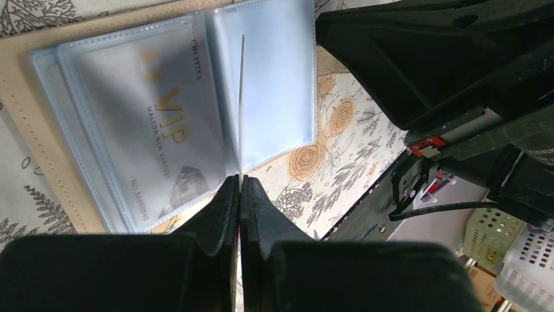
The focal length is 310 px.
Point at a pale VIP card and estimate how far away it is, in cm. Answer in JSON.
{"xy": [145, 75], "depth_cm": 13.3}
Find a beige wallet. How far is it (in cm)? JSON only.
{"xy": [4, 53], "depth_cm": 10.6}
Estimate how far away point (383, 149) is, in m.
0.311
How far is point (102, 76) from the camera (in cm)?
12.3
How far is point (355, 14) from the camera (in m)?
0.166
